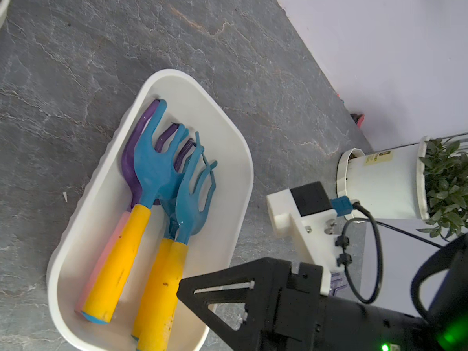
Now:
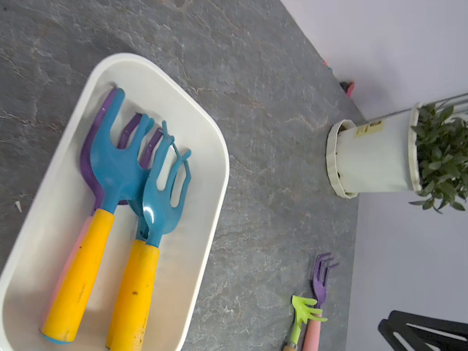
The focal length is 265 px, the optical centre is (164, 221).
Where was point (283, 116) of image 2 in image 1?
[299, 140]
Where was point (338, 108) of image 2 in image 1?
[349, 137]
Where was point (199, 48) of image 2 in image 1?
[227, 71]
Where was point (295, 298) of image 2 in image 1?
hidden
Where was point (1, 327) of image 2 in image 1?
[56, 301]
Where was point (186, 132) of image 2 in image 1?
[215, 144]
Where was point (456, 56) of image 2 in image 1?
[461, 97]
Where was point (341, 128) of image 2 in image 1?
[351, 155]
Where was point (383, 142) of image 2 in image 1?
[392, 171]
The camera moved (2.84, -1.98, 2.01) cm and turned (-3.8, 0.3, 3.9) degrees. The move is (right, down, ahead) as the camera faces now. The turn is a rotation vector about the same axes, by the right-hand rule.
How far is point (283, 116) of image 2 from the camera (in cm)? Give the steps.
Match in image 1: (299, 140)
Lens distortion: small, but non-square pixels can throw off triangulation
Estimated depth ≈ 47.1 cm
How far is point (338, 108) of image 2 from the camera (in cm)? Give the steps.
Match in image 1: (349, 137)
Lens distortion: small, but non-square pixels can throw off triangulation
Estimated depth ≈ 60.6 cm
